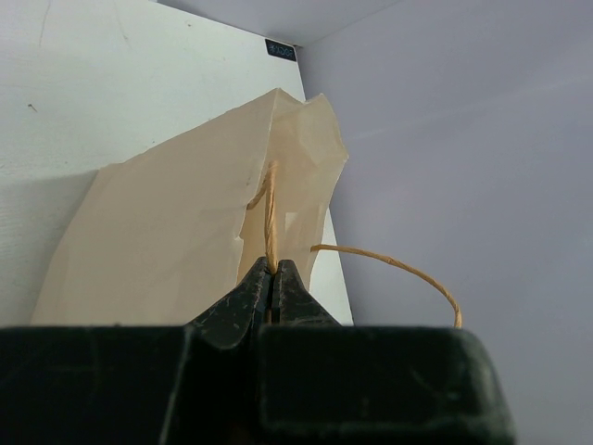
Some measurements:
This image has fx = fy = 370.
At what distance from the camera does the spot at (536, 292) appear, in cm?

Approximately 72.2 cm.

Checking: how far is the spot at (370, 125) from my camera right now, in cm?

84.2 cm.

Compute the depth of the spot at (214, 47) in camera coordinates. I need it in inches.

I'd say 25.2 in.

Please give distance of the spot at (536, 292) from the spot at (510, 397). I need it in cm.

About 25.8 cm.

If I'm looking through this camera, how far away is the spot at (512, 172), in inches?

Roughly 27.6 in from the viewpoint.

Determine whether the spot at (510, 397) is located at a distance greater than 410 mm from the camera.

yep

